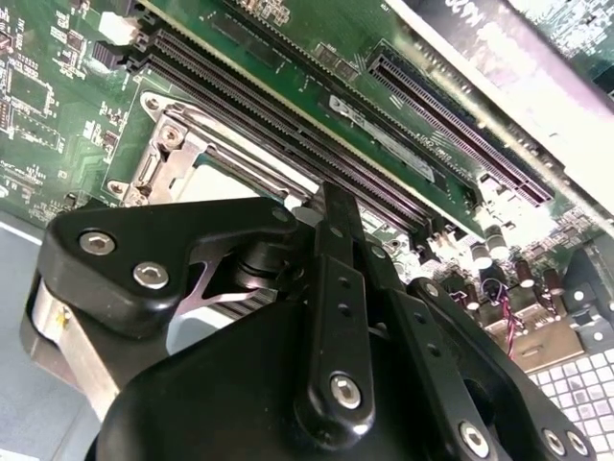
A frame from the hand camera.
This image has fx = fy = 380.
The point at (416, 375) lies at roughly 0.07 m from the camera.
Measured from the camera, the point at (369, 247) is 0.12 m away.
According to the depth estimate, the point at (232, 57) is 0.10 m from the camera.
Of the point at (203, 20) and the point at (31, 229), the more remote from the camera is the point at (31, 229).
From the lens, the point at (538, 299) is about 0.18 m away.
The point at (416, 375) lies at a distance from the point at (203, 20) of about 0.11 m.
